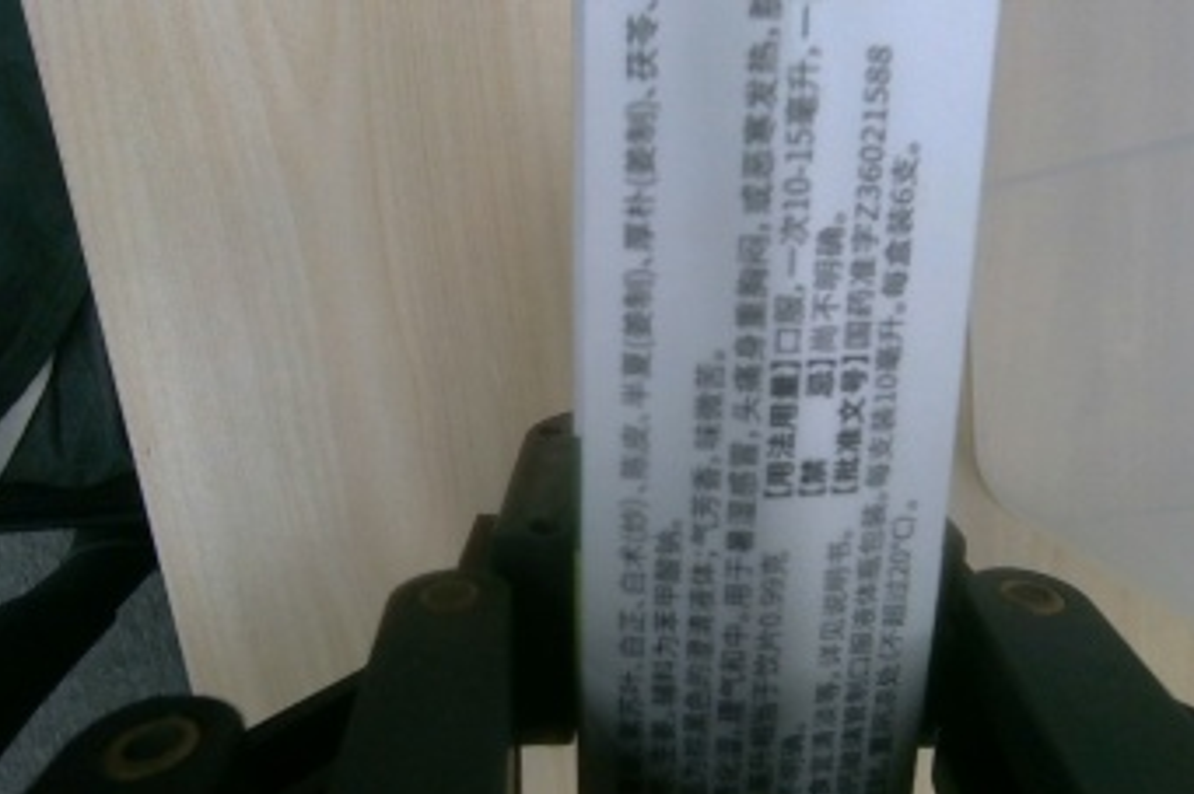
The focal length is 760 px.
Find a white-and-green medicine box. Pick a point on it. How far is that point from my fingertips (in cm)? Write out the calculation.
Where the fingertips would meet: at (682, 464), depth ≈ 11.2 cm
White-and-green medicine box: at (782, 351), depth ≈ 6.0 cm
Ahead = object depth − fingertip depth = 6.0 − 11.2 = -5.2 cm
Right of the fingertips ≈ 0.4 cm
Down from the fingertips ≈ -1.2 cm
Total distance = √(ahead² + right² + down²) = √((-5.2)² + 0.4² + (-1.2)²) = 5.4 cm
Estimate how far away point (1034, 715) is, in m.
0.058
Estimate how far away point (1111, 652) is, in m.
0.064
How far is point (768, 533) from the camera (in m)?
0.063
